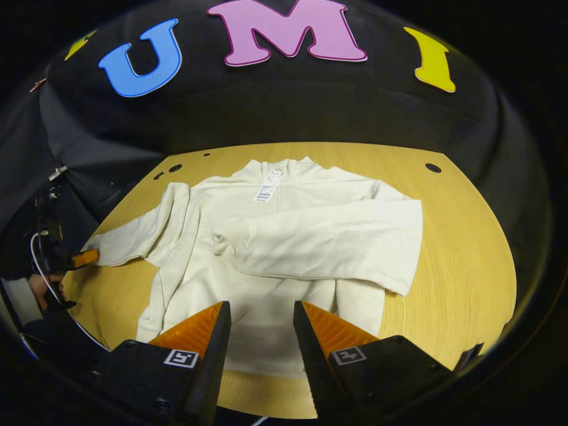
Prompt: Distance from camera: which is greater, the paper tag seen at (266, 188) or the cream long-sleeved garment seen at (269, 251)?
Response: Ranking the paper tag seen at (266, 188) and the cream long-sleeved garment seen at (269, 251) by depth, the farther comes out as the paper tag.

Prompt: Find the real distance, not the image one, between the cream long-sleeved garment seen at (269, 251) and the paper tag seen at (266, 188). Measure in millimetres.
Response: The cream long-sleeved garment seen at (269, 251) and the paper tag seen at (266, 188) sit about 191 mm from each other.

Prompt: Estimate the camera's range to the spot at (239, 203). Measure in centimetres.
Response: The spot at (239, 203) is at a depth of 40.4 cm.

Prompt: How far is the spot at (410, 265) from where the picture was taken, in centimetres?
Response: The camera is separated from the spot at (410, 265) by 22.6 cm.

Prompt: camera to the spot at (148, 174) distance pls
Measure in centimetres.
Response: From where the picture was taken, the spot at (148, 174) is about 61.9 cm away.

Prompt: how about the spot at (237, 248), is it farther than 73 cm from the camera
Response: no

